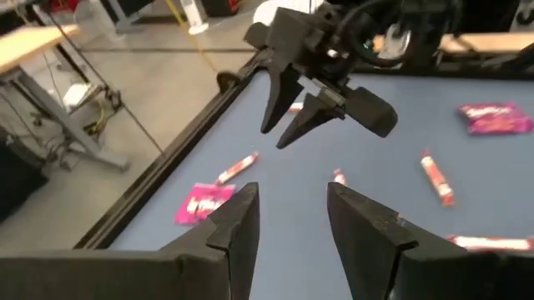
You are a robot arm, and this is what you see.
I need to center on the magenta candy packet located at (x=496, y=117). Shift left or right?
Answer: right
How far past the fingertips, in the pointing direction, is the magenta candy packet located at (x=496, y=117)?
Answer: about 0.30 m
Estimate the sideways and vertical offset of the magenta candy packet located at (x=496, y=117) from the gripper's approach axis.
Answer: right: 0.33 m, then down: 0.03 m
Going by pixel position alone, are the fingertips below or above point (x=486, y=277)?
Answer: above
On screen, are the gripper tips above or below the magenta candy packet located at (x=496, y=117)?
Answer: below
